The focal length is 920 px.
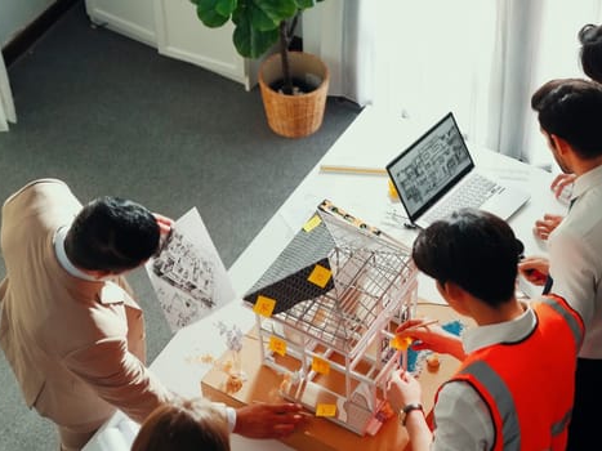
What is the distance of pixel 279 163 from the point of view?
436 cm

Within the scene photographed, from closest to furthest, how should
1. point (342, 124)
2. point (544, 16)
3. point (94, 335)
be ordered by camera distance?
point (94, 335)
point (544, 16)
point (342, 124)

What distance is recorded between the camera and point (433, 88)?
4.29 meters

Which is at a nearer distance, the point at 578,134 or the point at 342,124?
the point at 578,134

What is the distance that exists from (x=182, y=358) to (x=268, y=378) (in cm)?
32

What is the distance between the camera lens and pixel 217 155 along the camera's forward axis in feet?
14.4

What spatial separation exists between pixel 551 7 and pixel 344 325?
7.10ft

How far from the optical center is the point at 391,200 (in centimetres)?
305

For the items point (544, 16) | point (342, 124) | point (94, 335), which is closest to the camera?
point (94, 335)

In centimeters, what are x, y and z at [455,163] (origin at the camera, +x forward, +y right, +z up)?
(300, 51, 21)

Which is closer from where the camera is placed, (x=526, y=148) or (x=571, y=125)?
(x=571, y=125)

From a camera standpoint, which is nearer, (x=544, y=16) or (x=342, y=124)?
(x=544, y=16)

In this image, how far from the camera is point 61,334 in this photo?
2.20 meters

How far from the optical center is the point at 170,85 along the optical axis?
482cm

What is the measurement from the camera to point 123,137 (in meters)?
4.51

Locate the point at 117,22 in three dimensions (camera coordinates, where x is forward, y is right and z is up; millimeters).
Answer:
(5144, -1019, 1131)

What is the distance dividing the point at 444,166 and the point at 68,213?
47.8 inches

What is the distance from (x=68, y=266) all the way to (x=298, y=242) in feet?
1.80

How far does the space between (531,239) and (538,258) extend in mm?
262

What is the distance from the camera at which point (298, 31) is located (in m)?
4.88

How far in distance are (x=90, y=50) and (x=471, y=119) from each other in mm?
2159

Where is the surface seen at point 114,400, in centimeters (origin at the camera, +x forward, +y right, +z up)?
(227, -46, -43)

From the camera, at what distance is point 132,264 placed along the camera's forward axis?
2131 mm
